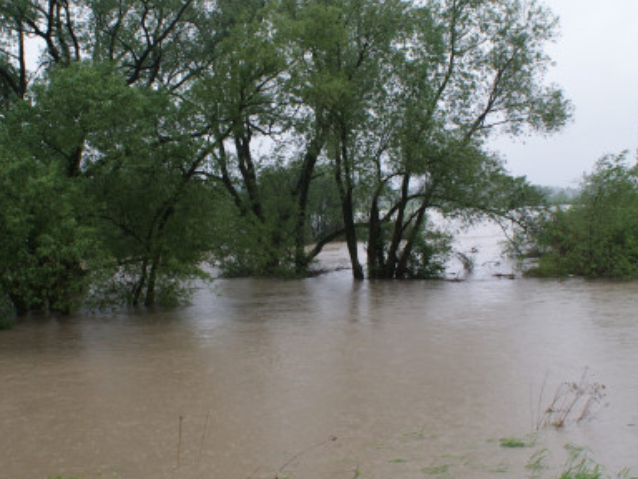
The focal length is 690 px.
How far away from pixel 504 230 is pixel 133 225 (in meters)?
13.3

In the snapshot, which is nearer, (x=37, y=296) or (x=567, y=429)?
(x=567, y=429)

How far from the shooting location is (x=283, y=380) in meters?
10.1

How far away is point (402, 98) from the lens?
908 inches

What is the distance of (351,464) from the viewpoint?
21.1ft

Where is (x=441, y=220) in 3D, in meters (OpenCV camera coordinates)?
(4.47, -0.70, 25.58)

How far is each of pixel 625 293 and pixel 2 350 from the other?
15552 mm

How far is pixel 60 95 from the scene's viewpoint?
47.0 feet

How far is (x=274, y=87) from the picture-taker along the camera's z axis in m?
18.9

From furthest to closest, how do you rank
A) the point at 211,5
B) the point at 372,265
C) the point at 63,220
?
1. the point at 372,265
2. the point at 211,5
3. the point at 63,220

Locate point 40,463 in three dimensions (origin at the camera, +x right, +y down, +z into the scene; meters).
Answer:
(-2.69, 2.16, 6.59)

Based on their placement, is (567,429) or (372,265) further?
(372,265)

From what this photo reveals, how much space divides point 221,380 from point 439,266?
55.8 ft

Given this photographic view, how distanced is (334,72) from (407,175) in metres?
4.13

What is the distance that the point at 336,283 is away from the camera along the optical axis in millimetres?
25068

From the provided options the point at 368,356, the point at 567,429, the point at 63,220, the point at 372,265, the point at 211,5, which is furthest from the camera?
the point at 372,265

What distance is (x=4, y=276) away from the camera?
14.4 meters

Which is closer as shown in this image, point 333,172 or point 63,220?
point 63,220

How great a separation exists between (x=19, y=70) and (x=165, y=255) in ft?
27.0

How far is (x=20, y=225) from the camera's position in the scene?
13827mm

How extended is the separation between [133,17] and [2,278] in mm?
10259

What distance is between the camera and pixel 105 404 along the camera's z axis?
8817mm

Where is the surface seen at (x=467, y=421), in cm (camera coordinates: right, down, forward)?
(165, 203, 776)
